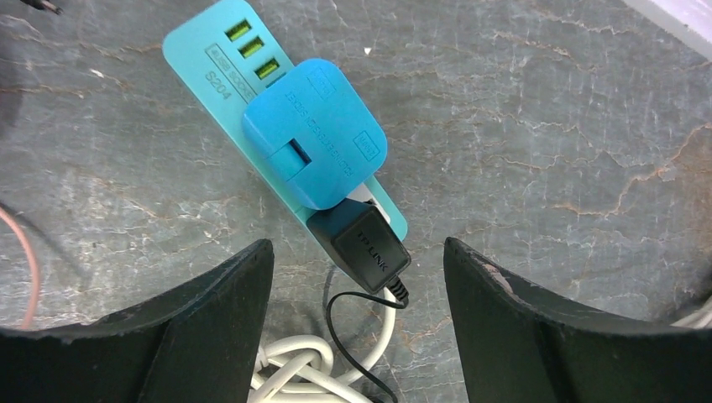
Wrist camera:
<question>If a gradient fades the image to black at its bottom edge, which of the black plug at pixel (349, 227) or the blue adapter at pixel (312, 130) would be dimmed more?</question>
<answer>the black plug</answer>
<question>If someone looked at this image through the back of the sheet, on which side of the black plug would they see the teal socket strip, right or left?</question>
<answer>right</answer>
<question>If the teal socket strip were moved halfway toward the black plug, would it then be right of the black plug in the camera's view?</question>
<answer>no</answer>
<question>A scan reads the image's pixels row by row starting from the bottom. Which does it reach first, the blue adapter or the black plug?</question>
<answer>the black plug</answer>
